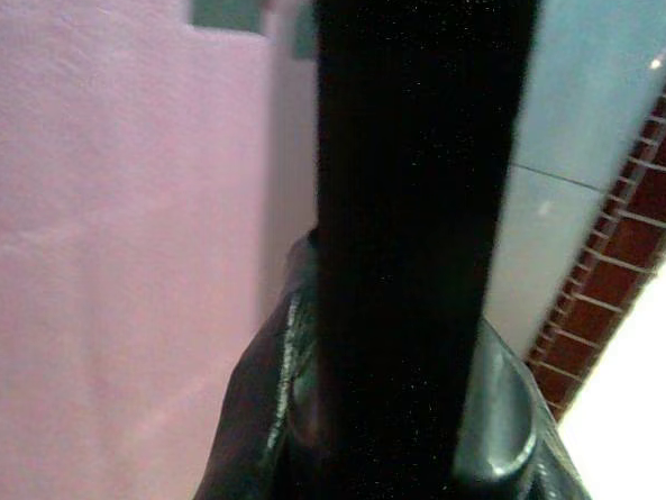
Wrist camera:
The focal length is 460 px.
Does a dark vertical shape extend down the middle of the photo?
Yes, a dark vertical shape extends down the middle of the photo.
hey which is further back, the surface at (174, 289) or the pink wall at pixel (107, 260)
The surface at (174, 289) lies farther out.
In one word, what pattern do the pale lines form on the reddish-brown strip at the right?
Grid
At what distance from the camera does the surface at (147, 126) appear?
I'd estimate 27.0 centimeters.
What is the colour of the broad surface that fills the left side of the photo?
Pale pink
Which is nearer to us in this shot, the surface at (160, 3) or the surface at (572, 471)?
Closer: the surface at (572, 471)
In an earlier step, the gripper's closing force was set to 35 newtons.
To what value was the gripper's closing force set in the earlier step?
35 newtons
